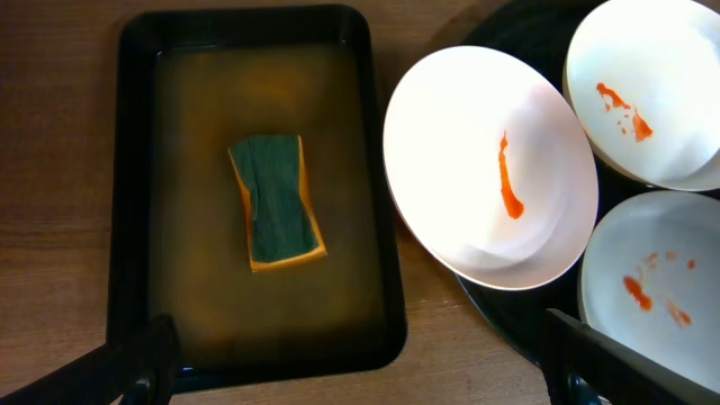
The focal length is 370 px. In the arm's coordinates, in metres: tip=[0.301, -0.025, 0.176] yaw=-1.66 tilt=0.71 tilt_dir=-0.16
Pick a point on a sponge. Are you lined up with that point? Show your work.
Sponge: at (276, 200)
Going straight down, the gripper lands at: (344, 309)
Gap right in the picture ~ -0.051 m
Gap up in the picture ~ 0.076 m
Picture right, in the arm's axes = (cos(yaw), sin(yaw)) = (cos(-1.66), sin(-1.66)) = (-0.089, -0.996)
Picture up, in the arm's axes = (-sin(yaw), cos(yaw)) = (0.996, -0.089)
Move = gap right * picture right + gap up * picture up = -0.051 * (-0.089, -0.996) + 0.076 * (0.996, -0.089) = (0.080, 0.044) m
Target = tip + move = (0.301, -0.025) + (0.080, 0.044) = (0.381, 0.019) m
Distance to move = sqrt(0.080**2 + 0.044**2) = 0.091 m
Lined up (within 0.02 m)? 0.091 >= 0.02, so no
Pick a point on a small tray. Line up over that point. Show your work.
Small tray: at (131, 169)
Going straight down, the gripper lands at: (344, 309)
Gap right in the picture ~ -0.159 m
Gap up in the picture ~ 0.099 m
Picture right, in the arm's axes = (cos(yaw), sin(yaw)) = (cos(-1.66), sin(-1.66)) = (-0.089, -0.996)
Picture up, in the arm's axes = (-sin(yaw), cos(yaw)) = (0.996, -0.089)
Move = gap right * picture right + gap up * picture up = -0.159 * (-0.089, -0.996) + 0.099 * (0.996, -0.089) = (0.113, 0.150) m
Target = tip + move = (0.301, -0.025) + (0.113, 0.150) = (0.414, 0.125) m
Distance to move = sqrt(0.113**2 + 0.150**2) = 0.188 m
Lined up before moving (within 0.02 m)? 0.188 >= 0.02, so no
